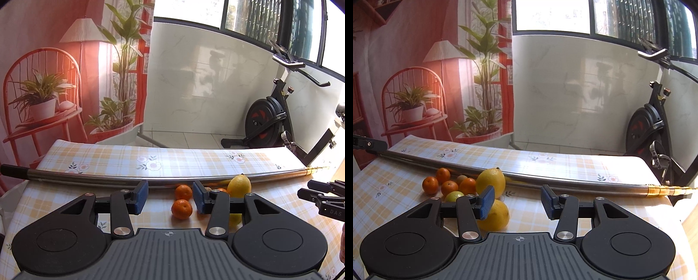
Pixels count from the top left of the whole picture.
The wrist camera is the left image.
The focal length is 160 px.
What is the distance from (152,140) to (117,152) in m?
0.860

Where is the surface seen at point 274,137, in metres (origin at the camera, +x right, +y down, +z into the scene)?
(0.804, -0.060, 1.052)

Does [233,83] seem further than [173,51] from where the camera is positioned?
Yes

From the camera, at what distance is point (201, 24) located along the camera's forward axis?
1082 mm

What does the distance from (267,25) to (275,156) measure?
1626 mm

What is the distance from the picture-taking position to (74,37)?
51.1 cm

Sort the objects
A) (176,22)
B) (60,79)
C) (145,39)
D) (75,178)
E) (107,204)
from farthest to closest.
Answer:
(176,22) > (145,39) > (60,79) > (75,178) > (107,204)

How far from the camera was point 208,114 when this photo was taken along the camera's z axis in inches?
58.35

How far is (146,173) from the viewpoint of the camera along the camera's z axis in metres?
0.380

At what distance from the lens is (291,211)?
0.303m

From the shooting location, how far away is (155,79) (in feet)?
4.010

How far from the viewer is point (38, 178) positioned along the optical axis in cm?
27.9

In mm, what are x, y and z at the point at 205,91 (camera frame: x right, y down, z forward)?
(311, -481, 1343)

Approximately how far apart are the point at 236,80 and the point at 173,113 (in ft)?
2.186

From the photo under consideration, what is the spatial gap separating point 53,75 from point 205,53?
1.116 meters

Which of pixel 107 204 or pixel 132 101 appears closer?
pixel 107 204

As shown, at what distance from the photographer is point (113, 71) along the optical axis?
79.8cm
